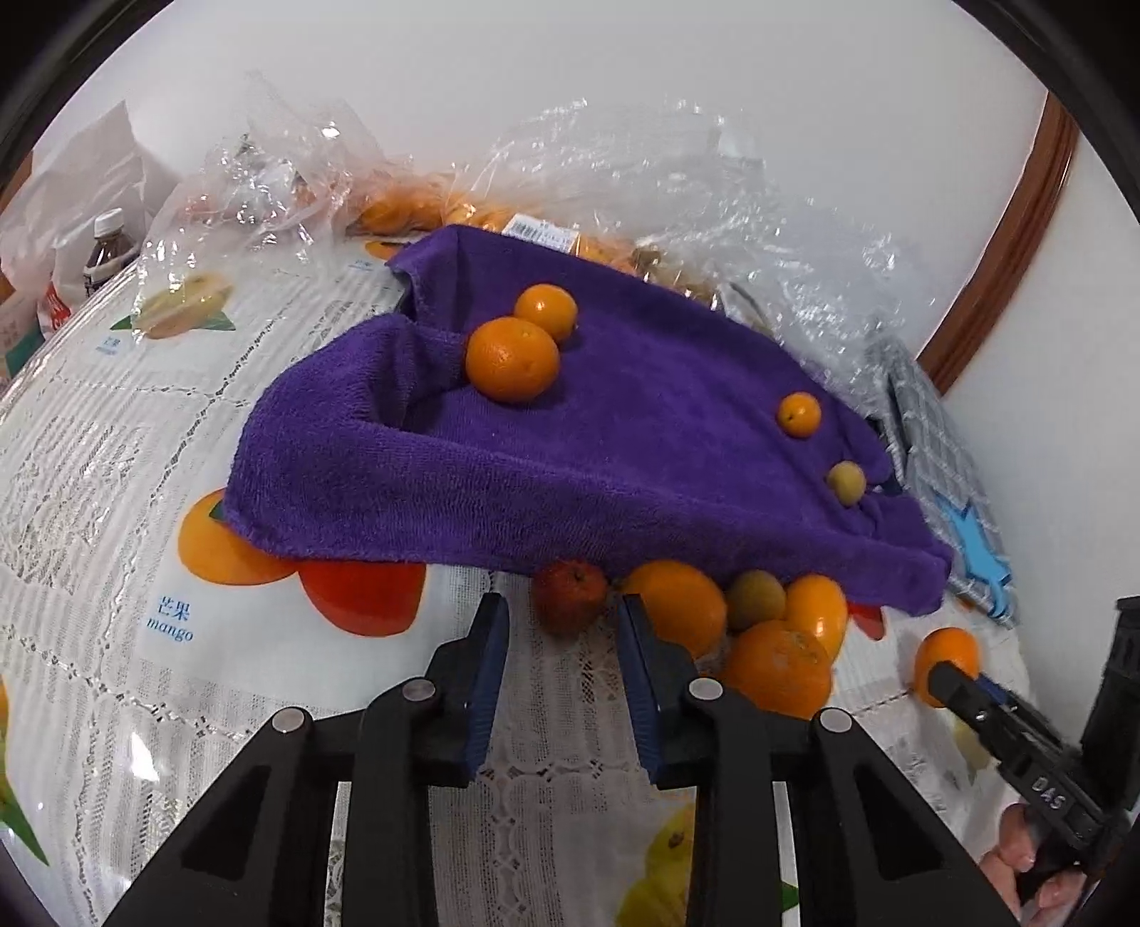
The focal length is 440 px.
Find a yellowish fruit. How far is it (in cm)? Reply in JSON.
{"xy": [754, 597], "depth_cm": 14.7}
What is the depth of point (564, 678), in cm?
12.5
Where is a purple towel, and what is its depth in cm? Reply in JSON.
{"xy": [655, 448], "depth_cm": 20.6}
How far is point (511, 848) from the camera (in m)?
0.085
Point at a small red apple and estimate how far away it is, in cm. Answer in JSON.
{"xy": [568, 593], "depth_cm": 12.5}
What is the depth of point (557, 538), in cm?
13.4
